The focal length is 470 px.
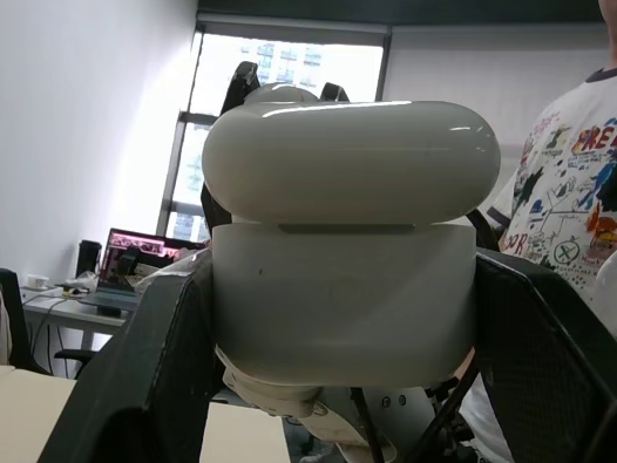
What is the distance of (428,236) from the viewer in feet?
0.291

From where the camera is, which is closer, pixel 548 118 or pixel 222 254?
pixel 222 254

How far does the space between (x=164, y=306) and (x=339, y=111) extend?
0.044 metres

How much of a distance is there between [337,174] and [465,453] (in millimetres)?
241

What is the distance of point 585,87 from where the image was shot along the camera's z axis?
33.60 inches

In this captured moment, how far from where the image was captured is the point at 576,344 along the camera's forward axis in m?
0.064

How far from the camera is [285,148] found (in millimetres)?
78

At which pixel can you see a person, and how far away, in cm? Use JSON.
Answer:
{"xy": [582, 196], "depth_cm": 71.0}

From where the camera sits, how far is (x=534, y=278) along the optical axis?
77 mm

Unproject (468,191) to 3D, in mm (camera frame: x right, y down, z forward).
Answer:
(28, -7, 83)

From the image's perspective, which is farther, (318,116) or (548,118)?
(548,118)

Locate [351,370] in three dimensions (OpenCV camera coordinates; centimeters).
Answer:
(0.8, 2.6, 8.7)

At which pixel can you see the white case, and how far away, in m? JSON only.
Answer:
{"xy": [344, 290], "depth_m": 0.086}

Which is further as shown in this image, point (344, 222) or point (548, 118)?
point (548, 118)

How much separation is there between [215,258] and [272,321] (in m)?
0.018

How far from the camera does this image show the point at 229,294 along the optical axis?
9.0cm

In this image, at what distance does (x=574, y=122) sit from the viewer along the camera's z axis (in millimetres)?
811

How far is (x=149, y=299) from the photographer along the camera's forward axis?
0.250 feet
